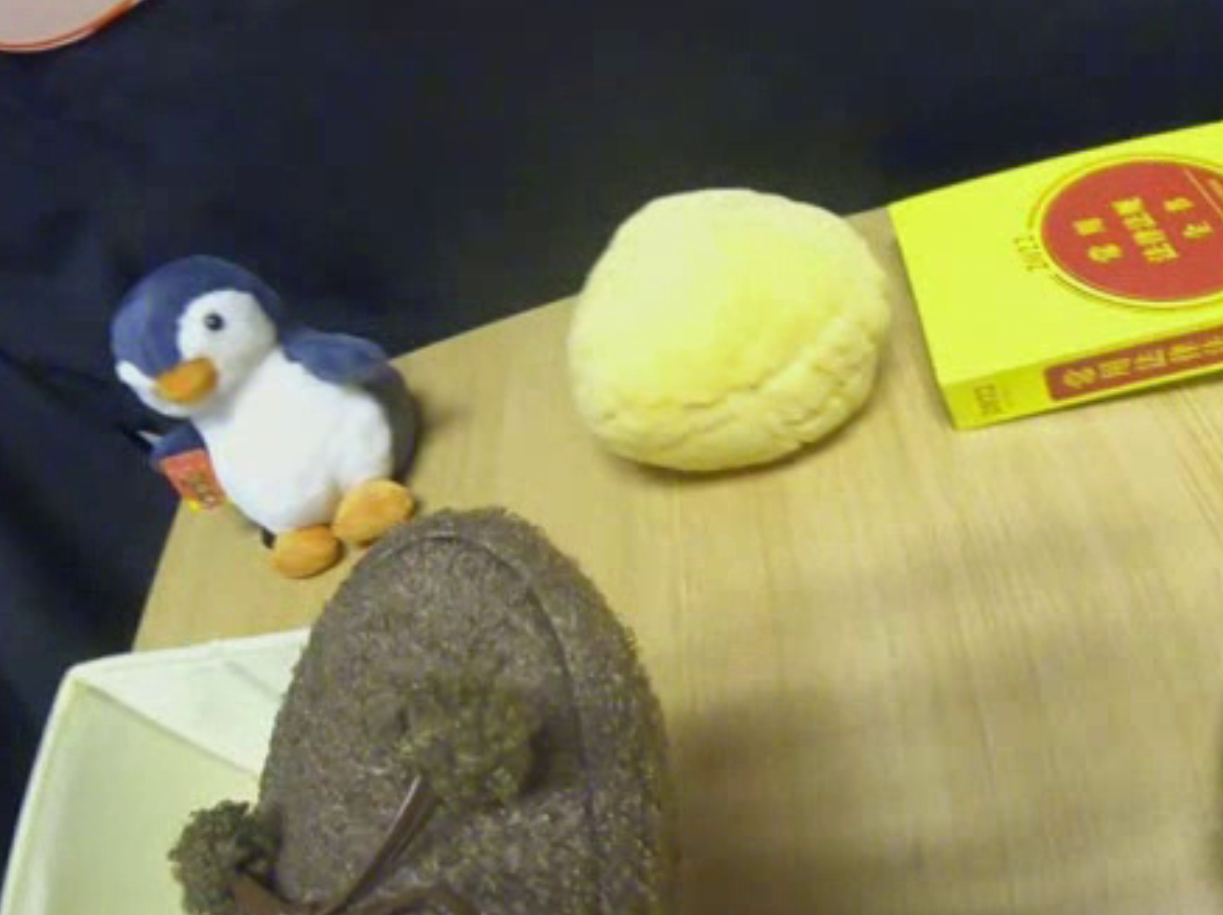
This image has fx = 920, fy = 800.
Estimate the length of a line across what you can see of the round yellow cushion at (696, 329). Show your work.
Actual size ≈ 15.3 cm
Edge pixels: (571, 314), (888, 353)
Size in the image = √((888 − 571)² + (353 − 314)²) = 319 px
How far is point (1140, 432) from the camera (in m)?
0.392
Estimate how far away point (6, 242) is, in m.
0.664
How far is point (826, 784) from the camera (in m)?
0.366
